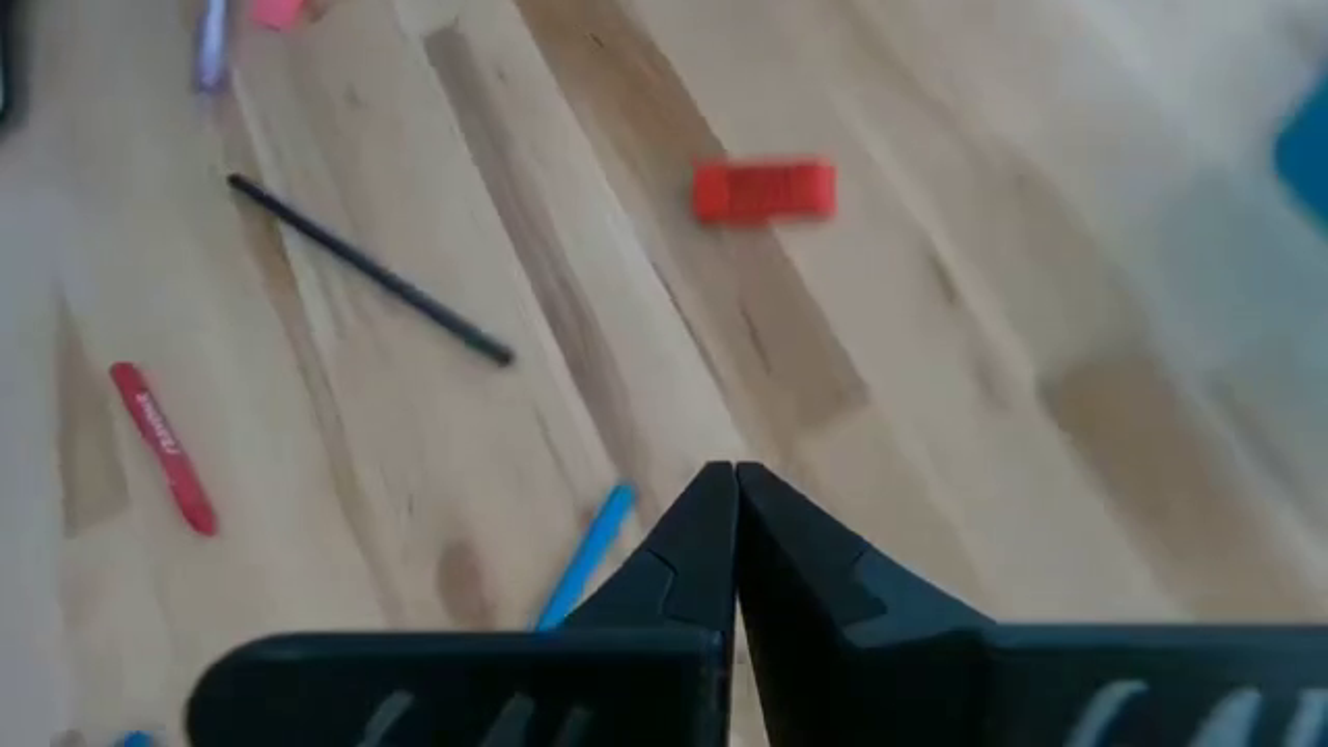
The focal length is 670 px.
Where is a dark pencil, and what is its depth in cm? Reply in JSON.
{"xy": [472, 335], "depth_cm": 24.6}
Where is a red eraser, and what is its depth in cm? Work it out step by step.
Position in the image: (758, 189)
Edges: (693, 193), (834, 190)
Apparent size = √((834 - 693)² + (193 - 190)²) = 141 px
True size ≈ 4.9 cm
Depth = focal length × true size / apparent size = 670 × 4.9 / 141 = 23.3 cm
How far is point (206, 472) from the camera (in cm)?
25.7
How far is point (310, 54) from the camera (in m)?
0.295
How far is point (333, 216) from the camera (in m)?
0.273
